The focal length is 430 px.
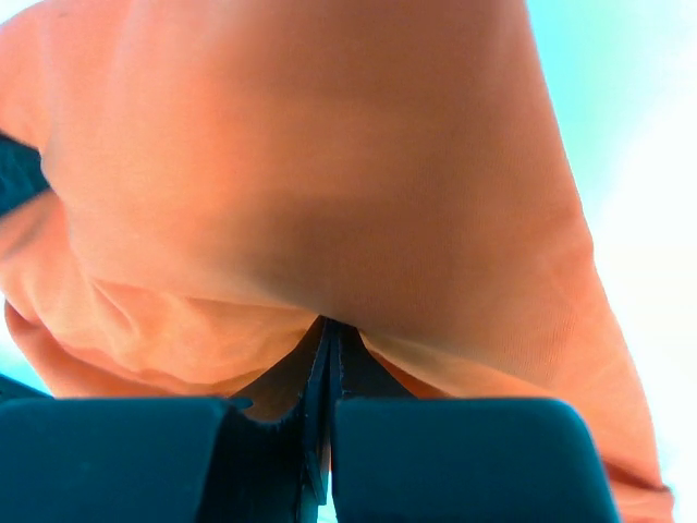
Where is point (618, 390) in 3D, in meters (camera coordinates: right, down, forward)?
(0.084, 0.040, 0.134)

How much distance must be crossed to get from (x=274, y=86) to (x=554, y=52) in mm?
72

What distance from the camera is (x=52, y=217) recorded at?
186 mm

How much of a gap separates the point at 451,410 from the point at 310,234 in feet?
0.355

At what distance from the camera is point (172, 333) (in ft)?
0.614

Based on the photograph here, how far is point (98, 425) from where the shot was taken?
0.107ft

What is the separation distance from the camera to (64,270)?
0.202 m

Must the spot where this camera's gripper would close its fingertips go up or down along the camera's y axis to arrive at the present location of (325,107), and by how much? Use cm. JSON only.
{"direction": "up", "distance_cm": 6.3}

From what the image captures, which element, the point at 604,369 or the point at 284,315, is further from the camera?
the point at 284,315

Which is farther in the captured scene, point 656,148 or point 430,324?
point 430,324

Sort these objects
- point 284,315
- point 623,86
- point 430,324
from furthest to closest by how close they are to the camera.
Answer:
point 284,315 → point 430,324 → point 623,86

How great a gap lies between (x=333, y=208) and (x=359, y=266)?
0.78 inches

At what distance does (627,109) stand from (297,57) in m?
0.079

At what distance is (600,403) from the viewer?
0.138 metres

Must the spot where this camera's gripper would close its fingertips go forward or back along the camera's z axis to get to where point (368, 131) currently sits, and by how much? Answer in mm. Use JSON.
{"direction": "back", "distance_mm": 30}

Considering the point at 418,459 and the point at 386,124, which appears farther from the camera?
the point at 386,124

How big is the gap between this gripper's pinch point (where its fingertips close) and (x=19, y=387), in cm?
40.9

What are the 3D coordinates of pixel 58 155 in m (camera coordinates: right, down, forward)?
(-0.103, -0.039, 0.150)

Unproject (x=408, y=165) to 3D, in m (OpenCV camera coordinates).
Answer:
(0.016, -0.028, 0.120)

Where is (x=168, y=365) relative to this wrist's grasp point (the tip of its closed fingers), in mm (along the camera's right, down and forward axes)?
(-79, 28, 49)

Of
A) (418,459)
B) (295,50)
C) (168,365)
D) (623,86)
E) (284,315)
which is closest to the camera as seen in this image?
(418,459)

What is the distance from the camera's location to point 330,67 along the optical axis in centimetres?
11.3

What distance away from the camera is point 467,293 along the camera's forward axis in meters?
0.130

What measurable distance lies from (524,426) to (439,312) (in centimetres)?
10.3

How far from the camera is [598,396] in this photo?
0.137 meters

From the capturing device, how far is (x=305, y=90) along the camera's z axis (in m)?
0.120
